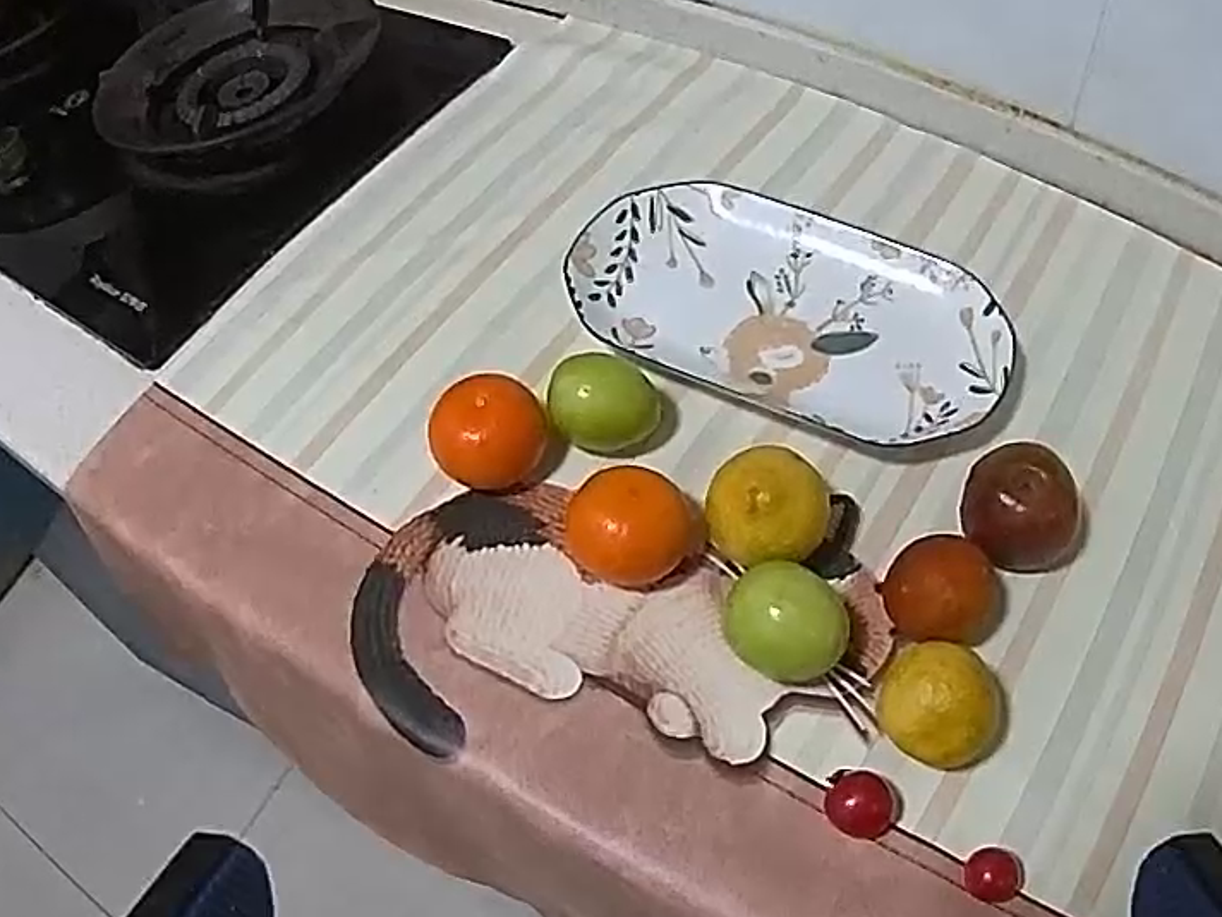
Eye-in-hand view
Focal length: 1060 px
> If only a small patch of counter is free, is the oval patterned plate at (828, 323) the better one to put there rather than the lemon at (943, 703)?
No.
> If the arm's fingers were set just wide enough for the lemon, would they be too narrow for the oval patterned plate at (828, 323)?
Yes.
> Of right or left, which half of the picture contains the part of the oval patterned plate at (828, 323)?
Right.
